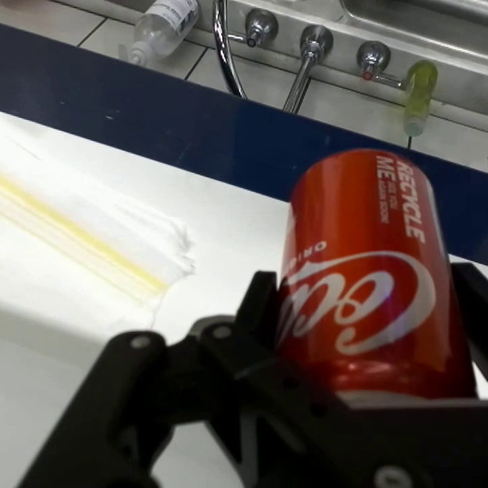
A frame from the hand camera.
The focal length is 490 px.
Which side of the image, right or left, is nearer to the yellow strip? left
Of right or left, which half of the picture lacks the yellow strip? right
